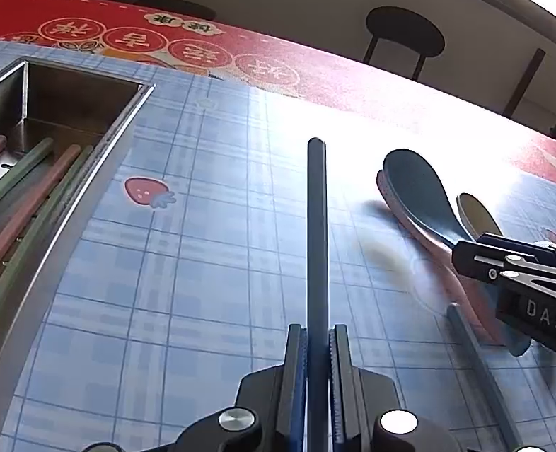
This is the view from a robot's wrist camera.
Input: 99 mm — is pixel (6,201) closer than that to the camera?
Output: no
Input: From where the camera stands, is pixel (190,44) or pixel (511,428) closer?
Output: pixel (511,428)
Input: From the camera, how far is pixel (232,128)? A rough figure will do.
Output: roughly 315 mm
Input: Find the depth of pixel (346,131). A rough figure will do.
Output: roughly 372 mm
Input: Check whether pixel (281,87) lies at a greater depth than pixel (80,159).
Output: yes
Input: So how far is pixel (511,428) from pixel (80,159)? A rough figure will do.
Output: roughly 265 mm
